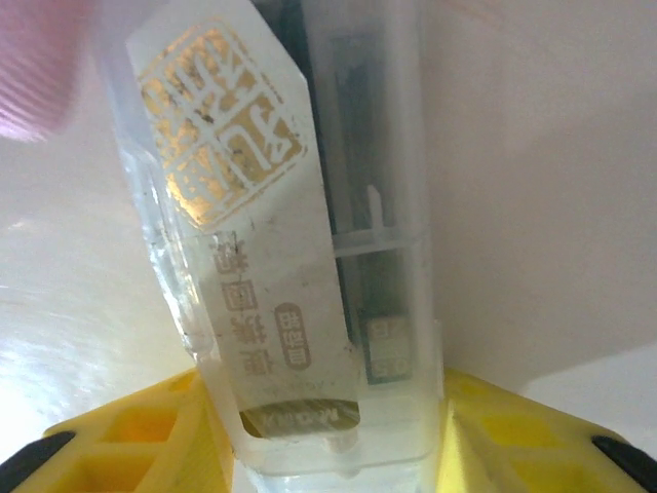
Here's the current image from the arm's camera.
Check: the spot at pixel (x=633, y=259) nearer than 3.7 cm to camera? No
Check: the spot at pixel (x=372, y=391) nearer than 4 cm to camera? No
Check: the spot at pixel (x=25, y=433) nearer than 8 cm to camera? No
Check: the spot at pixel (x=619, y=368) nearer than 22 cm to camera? Yes
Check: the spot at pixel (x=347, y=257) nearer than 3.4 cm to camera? No
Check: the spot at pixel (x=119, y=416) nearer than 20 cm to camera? Yes
